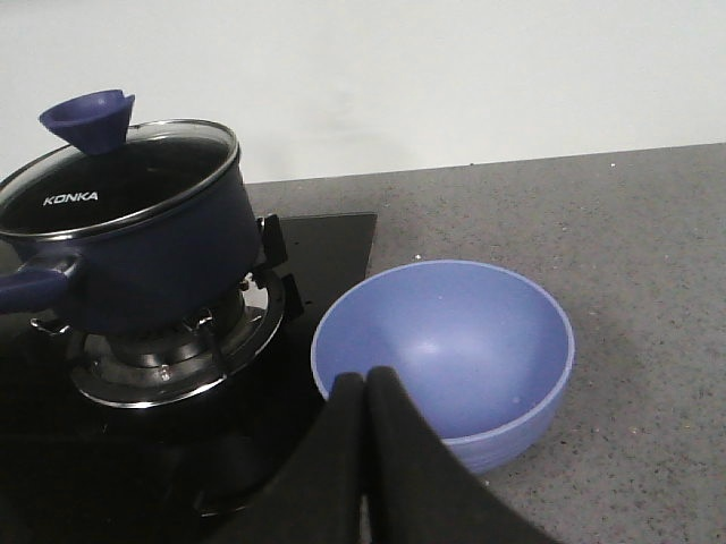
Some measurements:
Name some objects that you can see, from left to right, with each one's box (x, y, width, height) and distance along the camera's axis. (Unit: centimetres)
dark blue cooking pot: [0, 91, 260, 243], 33.2 cm
black gas stove: [0, 214, 375, 330], 38.2 cm
blue plastic bowl: [40, 90, 95, 65], 37.3 cm
blue plastic bowl: [311, 261, 263, 212], 37.9 cm

